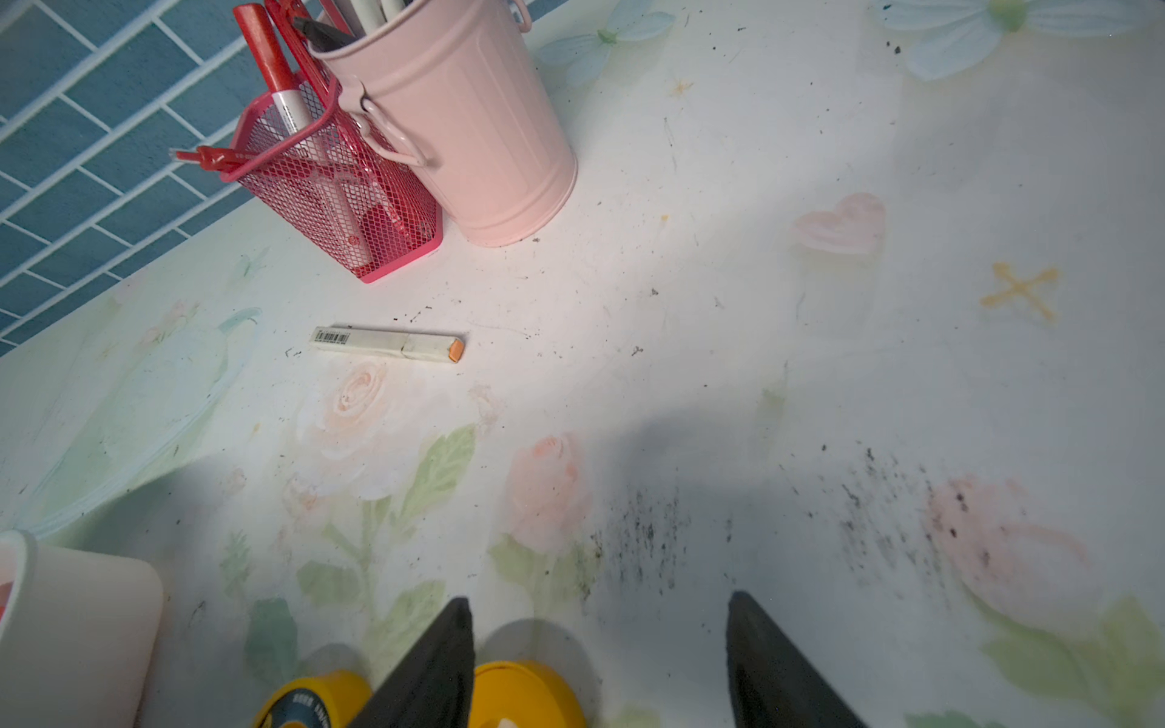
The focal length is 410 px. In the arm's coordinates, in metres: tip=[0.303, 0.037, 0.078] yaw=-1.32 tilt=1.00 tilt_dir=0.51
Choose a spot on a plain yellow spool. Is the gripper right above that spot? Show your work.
Plain yellow spool: pixel (519, 691)
Spot straight below the gripper: (661, 611)
Error right in the image: about -0.048 m
Error up in the image: about -0.024 m
Image right, in the arm's axes = (cos(yaw), sin(yaw)) = (cos(-1.32), sin(-1.32)) = (0.248, -0.969)
Image up, in the arm's axes = (-sin(yaw), cos(yaw)) = (0.969, 0.248)
Move = error right * image right + error up * image up = -0.048 * (0.248, -0.969) + (-0.024) * (0.969, 0.248) = (-0.035, 0.041) m
Target = tip + move = (0.303, 0.037) + (-0.035, 0.041) = (0.268, 0.078) m
Distance to move = sqrt((-0.035)^2 + 0.041^2) = 0.054 m
Lined up (within 0.02 m)? 0.054 >= 0.02, so no
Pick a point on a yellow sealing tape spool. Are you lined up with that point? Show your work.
Yellow sealing tape spool: pixel (313, 701)
Spot straight below the gripper: (661, 611)
Error right in the image: about -0.143 m
Error up in the image: about -0.031 m
Image right, in the arm's axes = (cos(yaw), sin(yaw)) = (cos(-1.32), sin(-1.32)) = (0.248, -0.969)
Image up, in the arm's axes = (-sin(yaw), cos(yaw)) = (0.969, 0.248)
Move = error right * image right + error up * image up = -0.143 * (0.248, -0.969) + (-0.031) * (0.969, 0.248) = (-0.066, 0.131) m
Target = tip + move = (0.303, 0.037) + (-0.066, 0.131) = (0.237, 0.168) m
Distance to move = sqrt((-0.066)^2 + 0.131^2) = 0.147 m
Lined up (within 0.02 m)? 0.147 >= 0.02, so no
